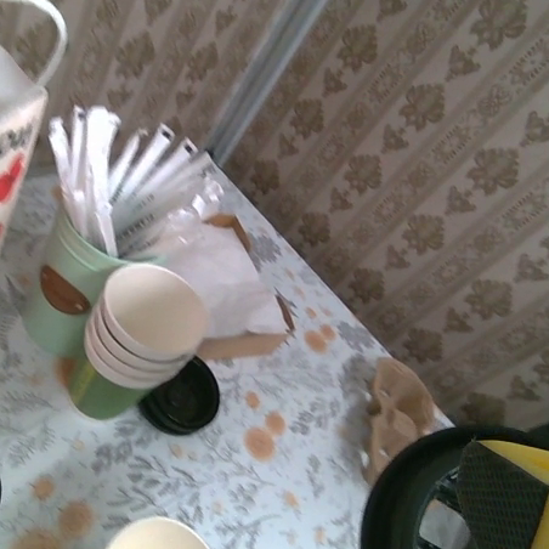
What's the camera depth reading for the black lid? Tell me briefly. -> 0.500m or so.
Tell me how wide the cup @ (153, 312) is. Tell me briefly. -> Roughly 0.086m.
Work out how far the cup @ (153, 312) is from the camera's viewpoint. Answer in a sentence. -> It's about 0.431m away.
